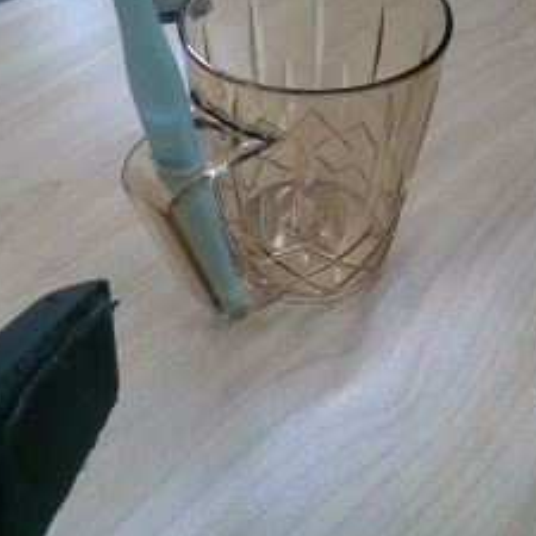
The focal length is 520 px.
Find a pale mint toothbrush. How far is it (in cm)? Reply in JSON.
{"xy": [156, 82], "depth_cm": 10.8}
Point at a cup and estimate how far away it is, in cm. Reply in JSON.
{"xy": [313, 60], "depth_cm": 19.3}
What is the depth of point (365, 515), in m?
0.161
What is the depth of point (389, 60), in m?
0.178
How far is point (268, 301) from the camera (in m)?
0.202
